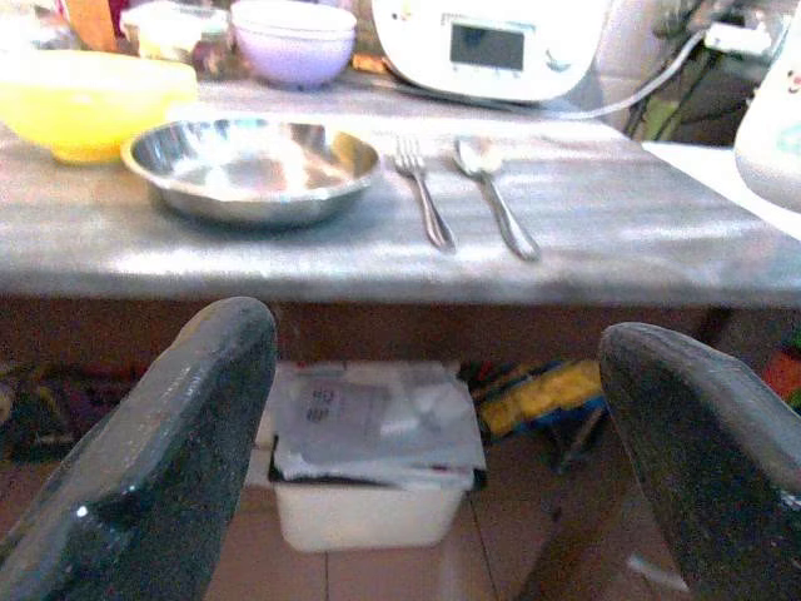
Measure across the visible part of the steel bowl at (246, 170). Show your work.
True size ≈ 14.5 cm
Edges: (126, 162), (370, 180)
Size in pixels = √((370 - 126)² + (180 - 162)²) = 245 px
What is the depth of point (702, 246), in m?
0.355
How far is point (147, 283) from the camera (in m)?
0.268
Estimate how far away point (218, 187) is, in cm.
34.2
